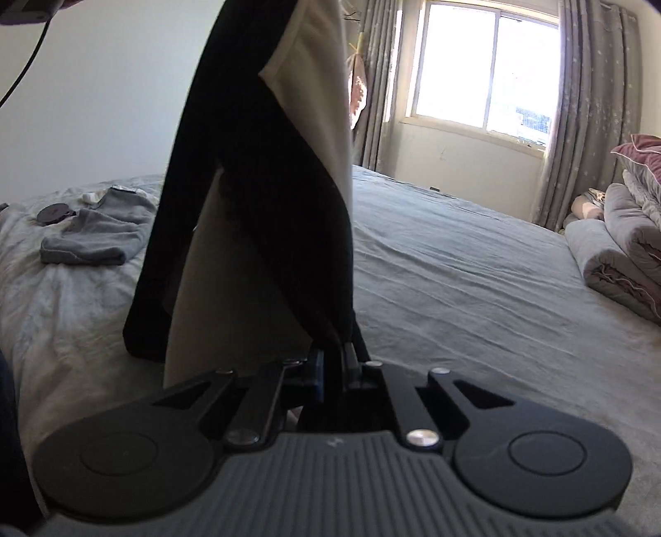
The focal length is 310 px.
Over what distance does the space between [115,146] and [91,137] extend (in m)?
0.156

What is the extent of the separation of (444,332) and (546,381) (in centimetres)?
15.0

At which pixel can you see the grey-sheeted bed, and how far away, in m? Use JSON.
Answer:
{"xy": [455, 269], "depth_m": 0.569}

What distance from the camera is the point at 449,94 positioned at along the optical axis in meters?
2.268

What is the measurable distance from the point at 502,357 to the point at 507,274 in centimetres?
33.9

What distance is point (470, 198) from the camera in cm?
238.0

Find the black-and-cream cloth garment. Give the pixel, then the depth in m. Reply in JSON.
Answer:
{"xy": [265, 198], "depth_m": 0.104}

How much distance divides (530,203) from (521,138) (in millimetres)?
570

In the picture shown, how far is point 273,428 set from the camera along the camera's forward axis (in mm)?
61

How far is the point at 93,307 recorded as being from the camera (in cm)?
28.1

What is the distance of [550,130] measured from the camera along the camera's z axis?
1749 mm

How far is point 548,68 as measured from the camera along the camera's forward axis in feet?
5.520

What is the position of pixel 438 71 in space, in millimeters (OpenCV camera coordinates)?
(963, -1848, 2225)

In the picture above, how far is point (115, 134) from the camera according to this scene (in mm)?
1196

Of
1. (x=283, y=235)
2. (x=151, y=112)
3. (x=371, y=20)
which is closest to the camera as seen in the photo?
(x=283, y=235)

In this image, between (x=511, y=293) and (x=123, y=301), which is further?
(x=511, y=293)

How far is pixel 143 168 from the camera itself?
1421 millimetres

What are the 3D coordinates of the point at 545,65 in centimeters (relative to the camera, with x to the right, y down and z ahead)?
(183.0, -179.8, 169.0)

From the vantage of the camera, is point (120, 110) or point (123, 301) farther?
point (120, 110)
